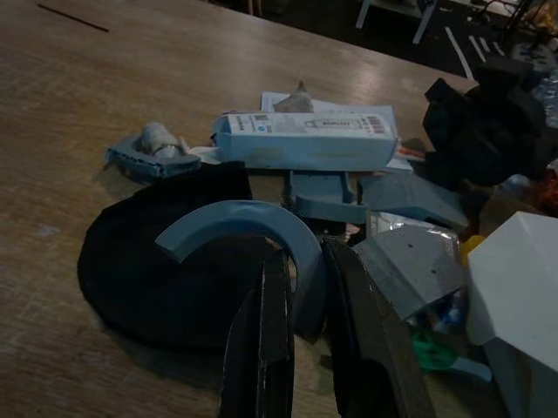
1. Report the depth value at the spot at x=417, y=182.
0.268 m
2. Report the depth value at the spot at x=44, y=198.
0.210 m
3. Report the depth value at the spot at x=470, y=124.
0.273 m
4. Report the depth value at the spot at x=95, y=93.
0.301 m
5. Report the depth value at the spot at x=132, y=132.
0.272 m
